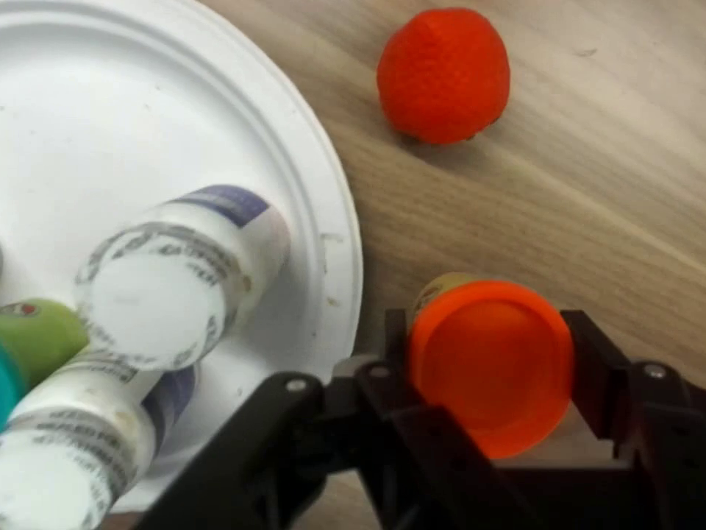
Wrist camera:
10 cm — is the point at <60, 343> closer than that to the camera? no
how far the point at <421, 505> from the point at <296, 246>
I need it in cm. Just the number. 14.2
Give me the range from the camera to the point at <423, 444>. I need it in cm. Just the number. 9.1
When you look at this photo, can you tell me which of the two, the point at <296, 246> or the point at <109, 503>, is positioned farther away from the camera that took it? point at <296, 246>
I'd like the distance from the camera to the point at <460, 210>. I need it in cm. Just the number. 22.2
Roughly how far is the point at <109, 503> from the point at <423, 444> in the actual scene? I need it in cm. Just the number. 12.4
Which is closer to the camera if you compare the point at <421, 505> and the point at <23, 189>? point at <421, 505>
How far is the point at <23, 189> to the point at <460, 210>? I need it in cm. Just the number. 17.8
